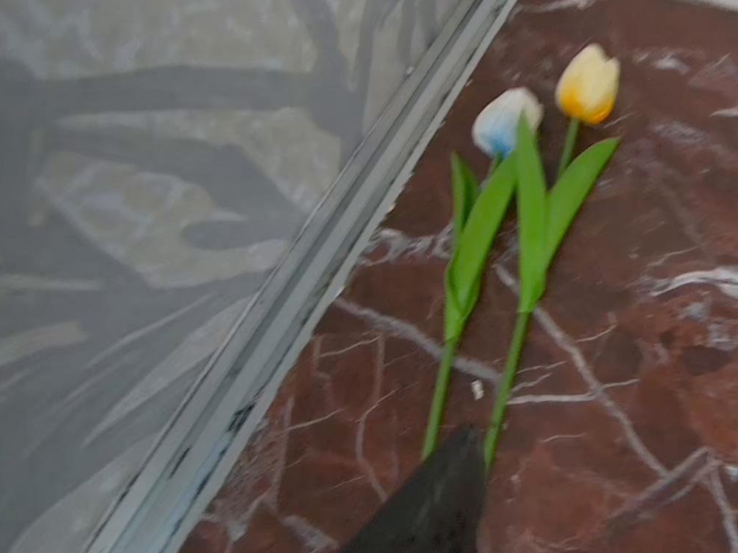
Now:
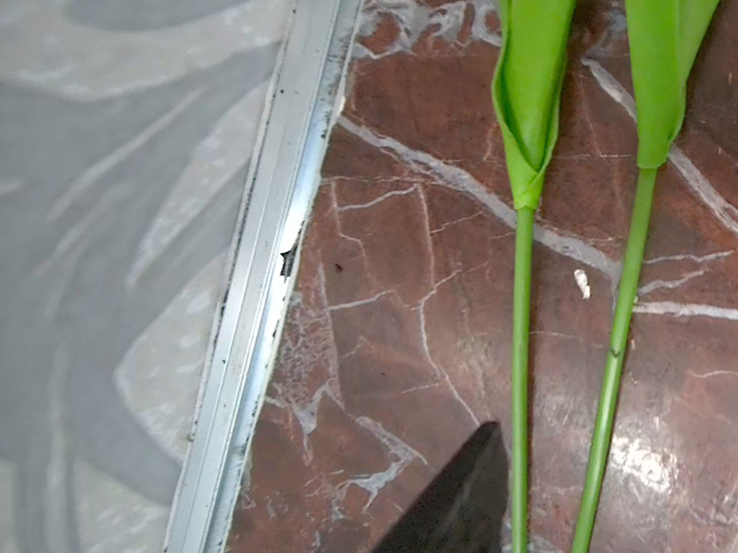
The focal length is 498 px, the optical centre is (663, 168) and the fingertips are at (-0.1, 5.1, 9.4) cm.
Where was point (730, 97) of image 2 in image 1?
[567, 281]
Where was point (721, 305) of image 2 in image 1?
[558, 393]
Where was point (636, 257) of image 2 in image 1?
[511, 368]
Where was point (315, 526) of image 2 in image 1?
out of view
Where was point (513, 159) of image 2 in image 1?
[450, 311]
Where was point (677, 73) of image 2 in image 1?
[540, 269]
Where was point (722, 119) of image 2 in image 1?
[563, 291]
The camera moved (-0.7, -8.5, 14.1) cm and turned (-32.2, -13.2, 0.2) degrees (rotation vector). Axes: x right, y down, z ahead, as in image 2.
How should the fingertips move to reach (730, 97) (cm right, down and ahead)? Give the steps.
Match in image 1: (567, 281)
Lens distortion: small, but non-square pixels can throw off triangulation
Depth ≈ 14.1 cm
Right of the camera = (x - centre x) × depth / focal length = (730 - 663) × 14.1 / 498 = 1.9 cm
Down from the camera = (y - centre y) × depth / focal length = (97 - 168) × 14.1 / 498 = -2.0 cm
From the fingertips = (right, down, depth) - fingertips = (1.9, -2.0, 14.1) - (-0.1, 5.1, 9.4) = (2.0, -7.1, 4.7) cm
Between the fingers? no
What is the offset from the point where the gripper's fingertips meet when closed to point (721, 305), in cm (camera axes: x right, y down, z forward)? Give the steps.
Match in image 1: (558, 393)
Lens distortion: small
With the camera's turn undone = (558, 393) rotated by (32.2, 13.2, -0.2) degrees = (681, 97)
Disparity in y = 97 - 305 = -208 px
Pixels from centre = 97 - 168 = -71 px
Depth = (focal length × move down - pixels from centre × move ahead) / disparity = (498 × (-8.5) - (-71) × 14.1) / (-208) = (-4233 - (-1001.1)) / (-208) = -3231.9 / (-208) = 15.5 cm
Right of the camera ≈ 1.8 cm
Down from the camera ≈ 4.0 cm
From the fingertips = (right, down, depth) - fingertips = (1.8, 4.0, 15.5) - (-0.1, 5.1, 9.4) = (1.9, -1.1, 6.1) cm
Between the fingers? no
